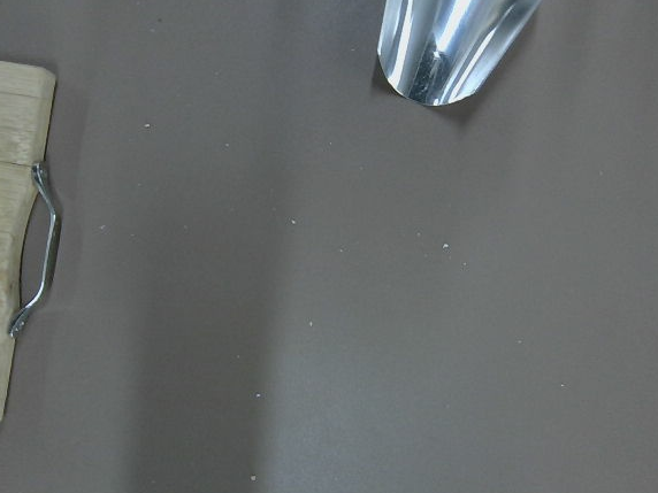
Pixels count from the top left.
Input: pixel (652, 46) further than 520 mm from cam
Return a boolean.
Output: false
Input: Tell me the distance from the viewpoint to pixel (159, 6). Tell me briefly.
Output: The picture puts pixel (159, 6) at a depth of 360 mm.
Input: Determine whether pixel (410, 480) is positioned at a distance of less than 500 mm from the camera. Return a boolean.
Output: true
